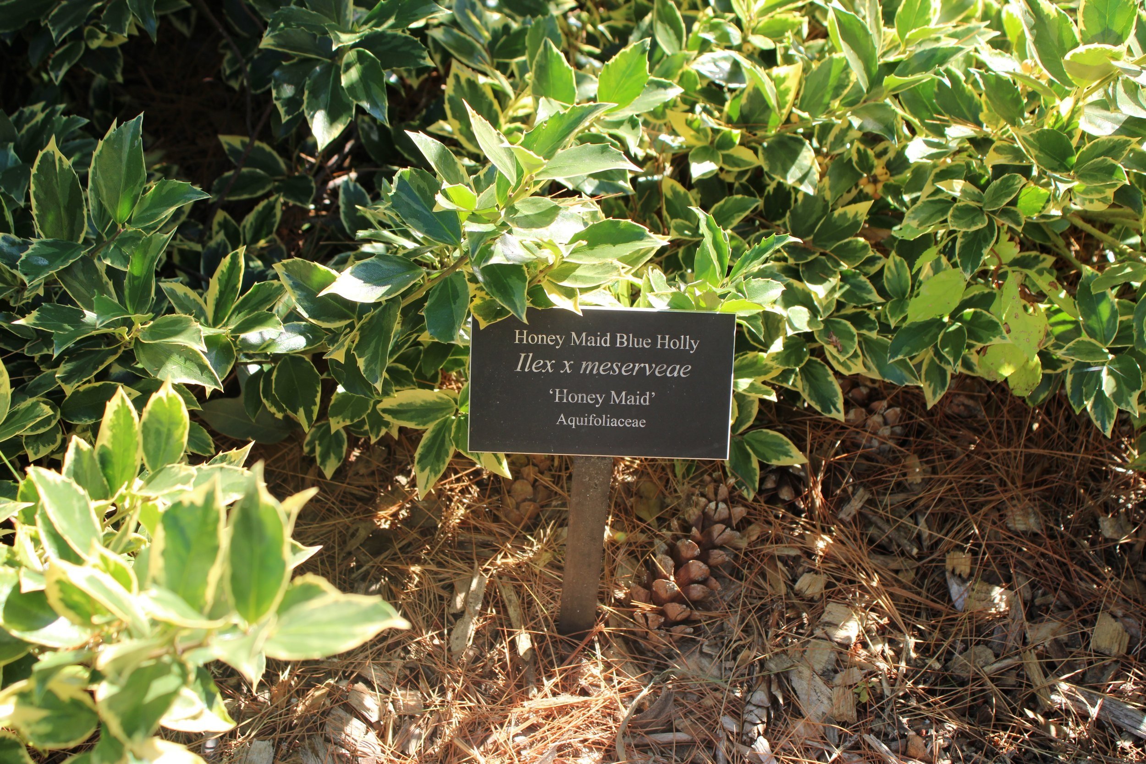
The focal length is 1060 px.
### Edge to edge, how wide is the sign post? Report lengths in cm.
around 13.9 centimetres

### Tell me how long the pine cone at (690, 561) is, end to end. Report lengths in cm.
around 10.3 centimetres

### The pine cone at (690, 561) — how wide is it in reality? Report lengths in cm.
around 4.7 centimetres

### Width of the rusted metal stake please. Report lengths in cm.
around 2.1 centimetres

